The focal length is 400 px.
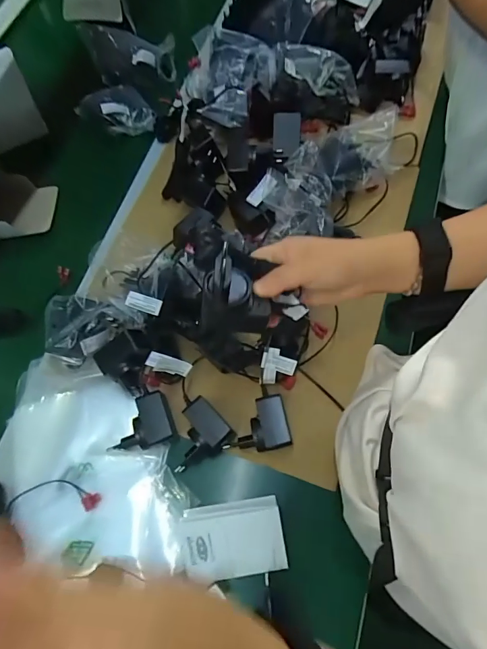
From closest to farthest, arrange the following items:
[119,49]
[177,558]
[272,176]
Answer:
[177,558] → [272,176] → [119,49]

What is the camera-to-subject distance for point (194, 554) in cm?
40.1

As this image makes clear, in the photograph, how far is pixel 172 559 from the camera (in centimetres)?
42.2

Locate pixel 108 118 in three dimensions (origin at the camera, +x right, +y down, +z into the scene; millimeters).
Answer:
(-218, -331, 670)

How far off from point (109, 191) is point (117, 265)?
0.32 m

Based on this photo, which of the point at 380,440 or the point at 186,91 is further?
the point at 186,91

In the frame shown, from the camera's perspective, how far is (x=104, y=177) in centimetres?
77.0

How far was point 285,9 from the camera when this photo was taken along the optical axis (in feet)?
2.14

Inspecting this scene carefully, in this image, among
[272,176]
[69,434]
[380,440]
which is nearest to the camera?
[380,440]

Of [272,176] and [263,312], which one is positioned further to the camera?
[272,176]

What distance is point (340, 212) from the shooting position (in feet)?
1.90

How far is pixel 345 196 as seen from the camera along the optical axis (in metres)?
0.58

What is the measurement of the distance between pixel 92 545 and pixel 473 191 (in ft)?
2.29

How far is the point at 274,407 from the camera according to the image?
436mm

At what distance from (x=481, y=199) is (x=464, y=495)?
561mm

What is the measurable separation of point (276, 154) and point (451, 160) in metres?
0.26

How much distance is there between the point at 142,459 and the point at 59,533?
11.6 cm

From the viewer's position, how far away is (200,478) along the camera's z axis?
0.46 meters

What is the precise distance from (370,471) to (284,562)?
16.2 cm

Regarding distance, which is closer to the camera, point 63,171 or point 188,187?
point 188,187

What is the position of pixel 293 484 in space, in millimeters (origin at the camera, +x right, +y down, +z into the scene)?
(57, 183, 445)

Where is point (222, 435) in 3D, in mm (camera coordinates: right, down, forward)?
(-23, 122, 431)

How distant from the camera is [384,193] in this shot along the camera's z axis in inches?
23.19
